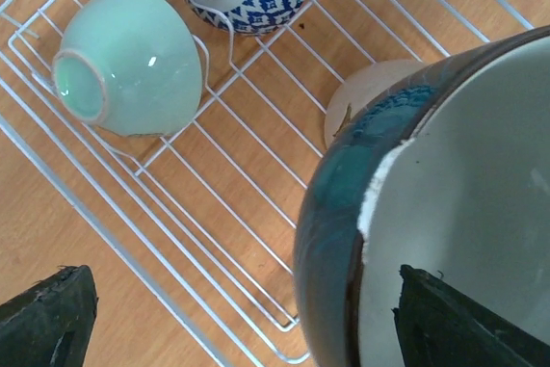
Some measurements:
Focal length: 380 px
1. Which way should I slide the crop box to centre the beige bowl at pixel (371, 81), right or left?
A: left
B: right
B
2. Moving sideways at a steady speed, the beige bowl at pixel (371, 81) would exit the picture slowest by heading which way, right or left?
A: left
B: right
A
